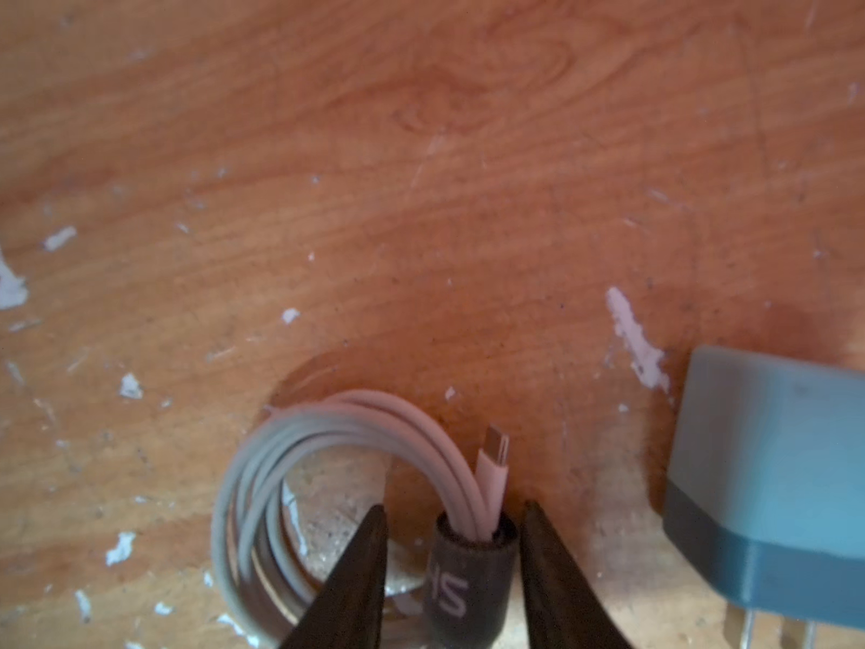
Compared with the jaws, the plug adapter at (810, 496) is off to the right.
